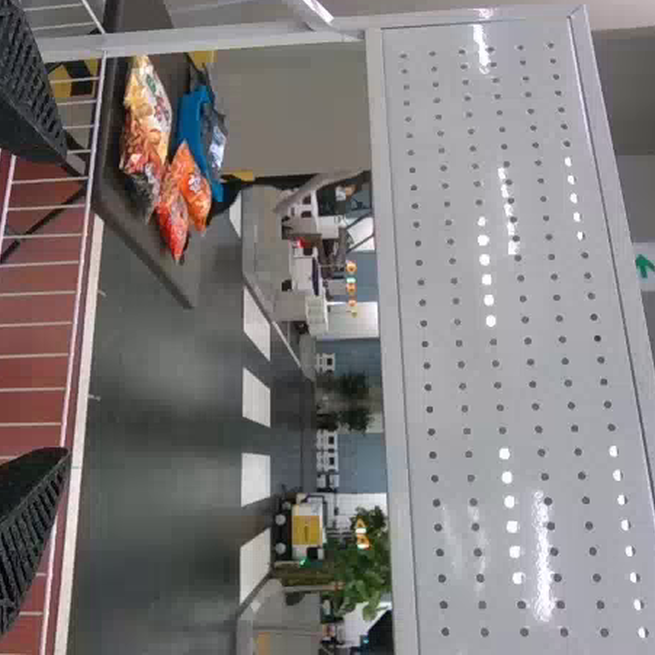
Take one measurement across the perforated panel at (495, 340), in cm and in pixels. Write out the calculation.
Real span ≈ 19.1 cm
Opposite edges: (382, 348), (644, 331)
Span in pixels = sqrt((644 - 382)^2 + (348 - 331)^2) = 263 px
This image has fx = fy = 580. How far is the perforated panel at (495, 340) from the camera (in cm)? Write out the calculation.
Distance from the camera = focal length * real span / span in pixels = 580 * 19.1 / 263 = 42.1 cm
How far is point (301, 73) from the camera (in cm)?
203.1
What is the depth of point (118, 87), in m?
1.267
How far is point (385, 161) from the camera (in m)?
0.471
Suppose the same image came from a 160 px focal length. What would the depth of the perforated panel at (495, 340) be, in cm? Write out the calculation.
Distance from the camera = focal length * real span / span in pixels = 160 * 19.1 / 263 = 11.6 cm
